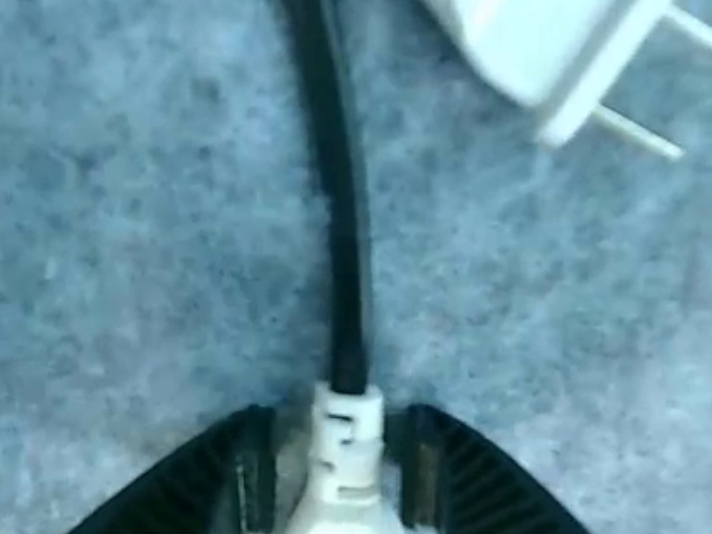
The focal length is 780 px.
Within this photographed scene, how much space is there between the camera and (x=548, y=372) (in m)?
0.129

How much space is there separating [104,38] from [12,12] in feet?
0.041

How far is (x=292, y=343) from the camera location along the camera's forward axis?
0.130m

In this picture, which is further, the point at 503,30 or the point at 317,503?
the point at 317,503

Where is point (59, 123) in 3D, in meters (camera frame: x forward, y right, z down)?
(0.113, -0.043, -0.021)

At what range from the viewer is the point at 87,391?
133 millimetres

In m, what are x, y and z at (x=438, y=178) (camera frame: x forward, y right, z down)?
(0.115, 0.012, -0.013)

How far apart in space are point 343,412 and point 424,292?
0.024m

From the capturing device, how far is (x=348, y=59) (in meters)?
0.108

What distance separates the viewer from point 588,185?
0.115 meters

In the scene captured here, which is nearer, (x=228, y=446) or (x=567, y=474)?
(x=228, y=446)

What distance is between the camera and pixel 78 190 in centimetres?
11.8

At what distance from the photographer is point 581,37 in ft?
0.325

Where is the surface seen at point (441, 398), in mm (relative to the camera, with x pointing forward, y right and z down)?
(131, 14, 22)

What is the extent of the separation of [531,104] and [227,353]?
0.208 ft

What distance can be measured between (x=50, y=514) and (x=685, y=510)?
116 millimetres

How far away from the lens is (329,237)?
4.73 inches

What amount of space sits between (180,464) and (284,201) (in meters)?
0.041

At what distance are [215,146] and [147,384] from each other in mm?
45

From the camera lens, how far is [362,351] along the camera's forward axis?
0.406ft

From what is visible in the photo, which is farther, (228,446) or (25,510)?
(25,510)
